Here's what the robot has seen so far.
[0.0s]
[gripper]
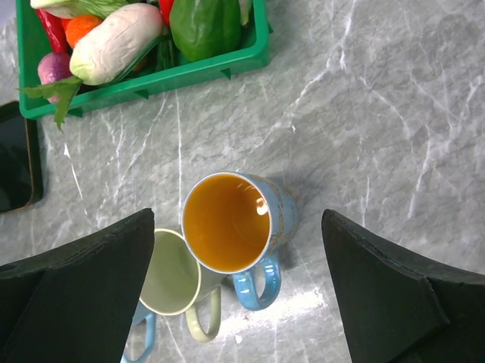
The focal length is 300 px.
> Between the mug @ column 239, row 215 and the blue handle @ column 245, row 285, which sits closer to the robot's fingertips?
blue handle
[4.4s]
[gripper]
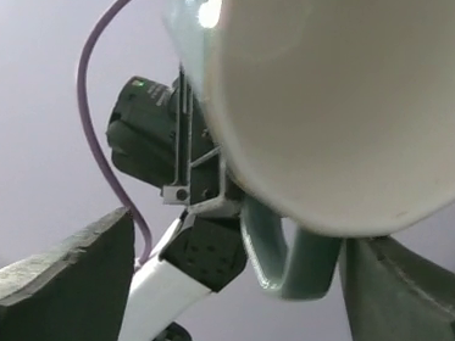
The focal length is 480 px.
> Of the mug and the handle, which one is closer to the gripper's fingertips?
handle
